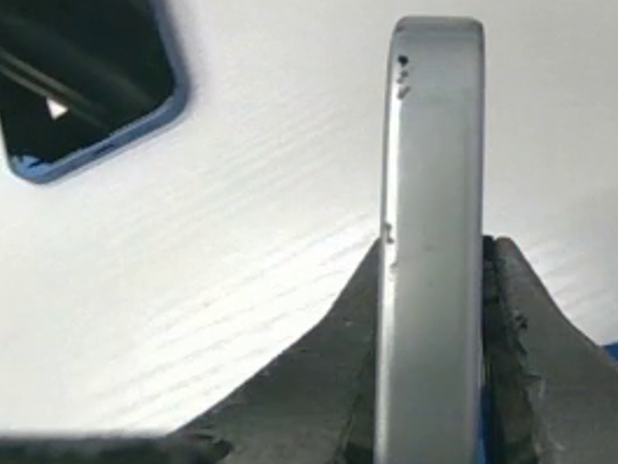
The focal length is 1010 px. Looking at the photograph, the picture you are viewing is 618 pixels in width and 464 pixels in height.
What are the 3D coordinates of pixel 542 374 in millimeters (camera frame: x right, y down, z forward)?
(22, 13, 91)

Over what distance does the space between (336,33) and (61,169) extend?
0.362 ft

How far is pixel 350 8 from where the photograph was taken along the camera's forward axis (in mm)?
360

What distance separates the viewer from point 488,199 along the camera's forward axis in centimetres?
32.0

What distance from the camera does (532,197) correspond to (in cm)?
31.4

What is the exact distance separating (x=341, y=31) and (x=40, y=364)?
153mm

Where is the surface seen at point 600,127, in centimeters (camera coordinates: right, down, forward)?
(9.4, -3.3, 31.3)

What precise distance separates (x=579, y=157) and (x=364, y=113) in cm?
7.6

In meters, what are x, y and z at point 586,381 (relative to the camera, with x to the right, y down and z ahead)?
(0.025, 0.013, 0.089)

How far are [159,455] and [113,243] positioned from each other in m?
0.33

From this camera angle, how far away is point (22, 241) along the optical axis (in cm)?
37.9

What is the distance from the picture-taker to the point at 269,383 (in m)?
0.09

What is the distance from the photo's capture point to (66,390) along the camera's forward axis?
355 millimetres

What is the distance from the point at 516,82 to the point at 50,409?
0.619ft

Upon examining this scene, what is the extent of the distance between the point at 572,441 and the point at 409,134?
2.7 cm

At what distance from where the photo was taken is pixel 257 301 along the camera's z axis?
0.34 meters

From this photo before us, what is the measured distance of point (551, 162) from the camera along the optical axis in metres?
0.32

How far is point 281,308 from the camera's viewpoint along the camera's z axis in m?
0.34
